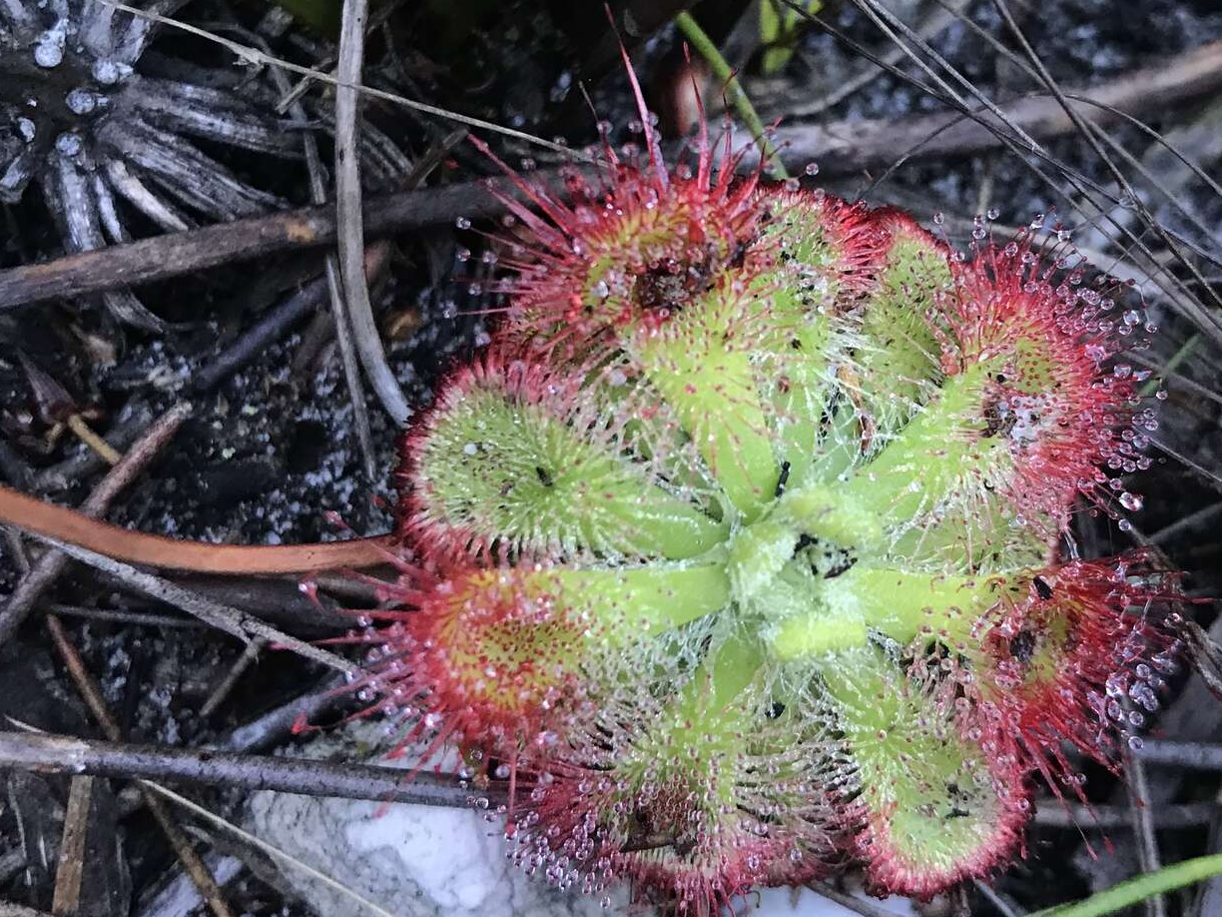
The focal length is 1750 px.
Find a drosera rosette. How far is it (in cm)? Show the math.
Location: (772, 542)
Endpoints: (403, 548), (1146, 554)
Apparent size = √((1146 − 403)² + (554 − 548)²) = 743 px
True size ≈ 3.9 cm
Distance = focal length × true size / apparent size = 1750 × 3.9 / 743 = 9.2 cm
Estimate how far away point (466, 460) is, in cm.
8.9
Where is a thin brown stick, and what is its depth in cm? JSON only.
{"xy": [1089, 102], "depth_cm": 11.5}
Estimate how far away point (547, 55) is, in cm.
11.3
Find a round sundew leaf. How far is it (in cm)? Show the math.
Location: (694, 789)
Endpoints: (543, 781), (842, 798)
Apparent size = √((842 − 543)² + (798 − 781)²) = 299 px
True size ≈ 1.6 cm
Distance = focal length × true size / apparent size = 1750 × 1.6 / 299 = 9.4 cm
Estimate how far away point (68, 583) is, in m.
0.10
